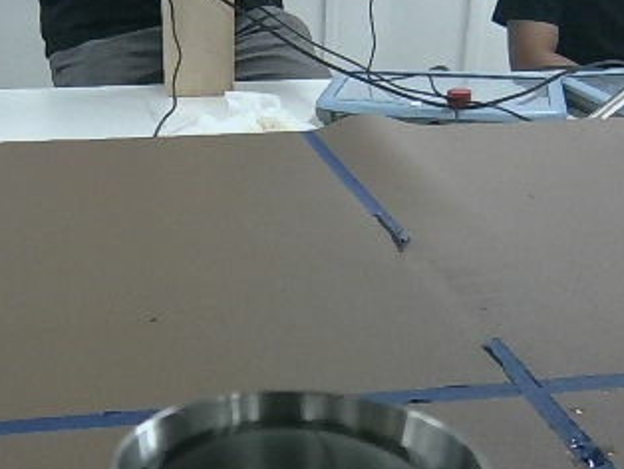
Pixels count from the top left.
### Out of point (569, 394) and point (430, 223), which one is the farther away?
point (430, 223)

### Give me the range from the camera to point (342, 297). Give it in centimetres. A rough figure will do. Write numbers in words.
forty-five centimetres

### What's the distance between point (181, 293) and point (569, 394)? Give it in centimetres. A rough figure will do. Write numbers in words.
eighteen centimetres

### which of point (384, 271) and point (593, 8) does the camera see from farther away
point (593, 8)

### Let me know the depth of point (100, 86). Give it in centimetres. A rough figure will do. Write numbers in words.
one hundred thirty-seven centimetres

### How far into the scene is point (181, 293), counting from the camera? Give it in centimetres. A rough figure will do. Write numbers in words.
forty-five centimetres

